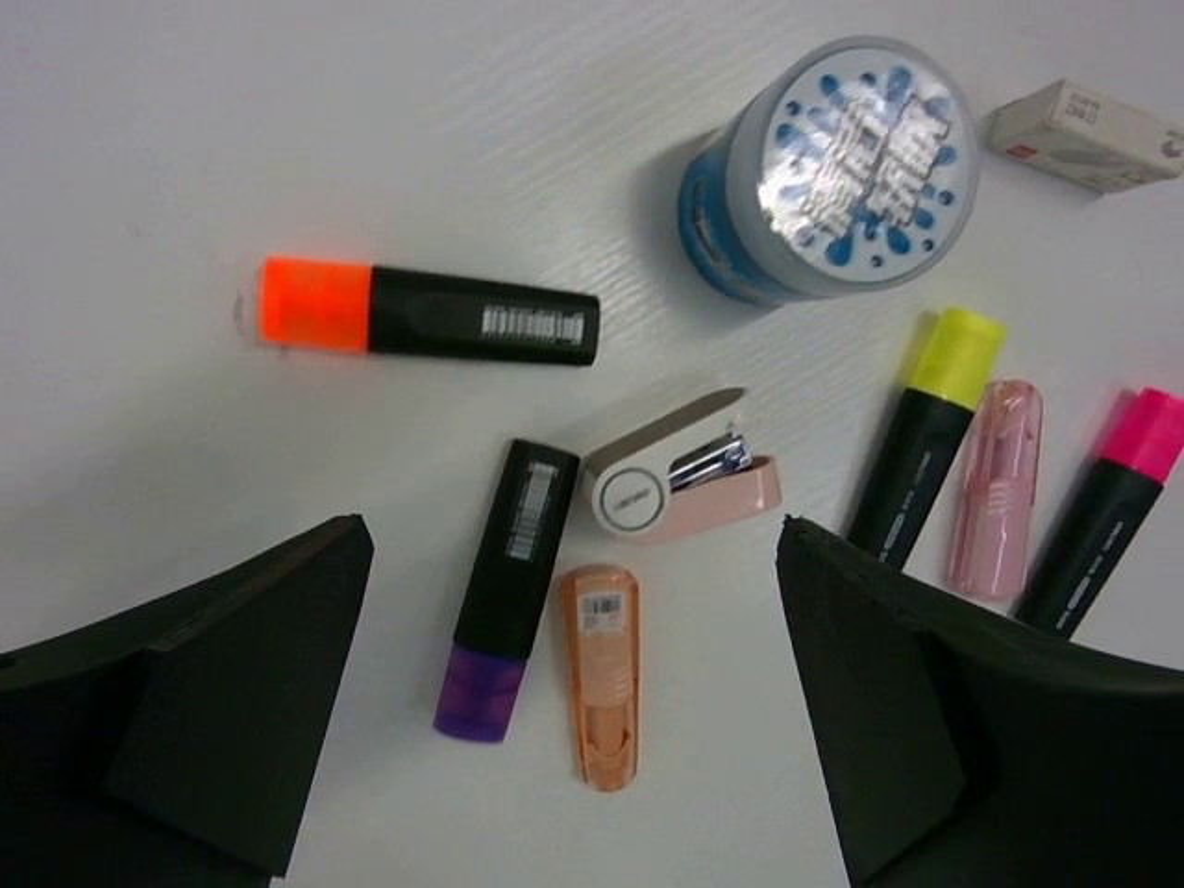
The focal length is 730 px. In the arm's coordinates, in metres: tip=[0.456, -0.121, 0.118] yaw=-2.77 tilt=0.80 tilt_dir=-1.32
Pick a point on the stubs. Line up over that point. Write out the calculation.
Stubs: pixel (604, 676)
Spot straight below the gripper: (543, 479)
Error right in the image: about 0.021 m
Error up in the image: about -0.071 m
Image right, in the arm's axes = (cos(yaw), sin(yaw)) = (cos(-2.77), sin(-2.77)) = (-0.932, -0.363)
Image up, in the arm's axes = (-sin(yaw), cos(yaw)) = (0.363, -0.932)
Move = error right * image right + error up * image up = 0.021 * (-0.932, -0.363) + (-0.071) * (0.363, -0.932) = (-0.045, 0.059) m
New position = tip + move = (0.456, -0.121) + (-0.045, 0.059) = (0.411, -0.062) m
Distance to move = sqrt((-0.045)^2 + 0.059^2) = 0.074 m
Lined up to begin with (within 0.02 m)? 0.074 >= 0.02, so no
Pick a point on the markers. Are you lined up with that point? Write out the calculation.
Markers: pixel (426, 311)
Spot straight below the gripper: (543, 479)
Error right in the image: about -0.036 m
Error up in the image: about 0.055 m
Image right, in the arm's axes = (cos(yaw), sin(yaw)) = (cos(-2.77), sin(-2.77)) = (-0.932, -0.363)
Image up, in the arm's axes = (-sin(yaw), cos(yaw)) = (0.363, -0.932)
Move = error right * image right + error up * image up = -0.036 * (-0.932, -0.363) + 0.055 * (0.363, -0.932) = (0.054, -0.038) m
New position = tip + move = (0.456, -0.121) + (0.054, -0.038) = (0.510, -0.159) m
Distance to move = sqrt(0.054^2 + (-0.038)^2) = 0.066 m
Lined up (within 0.02 m)? 0.066 >= 0.02, so no
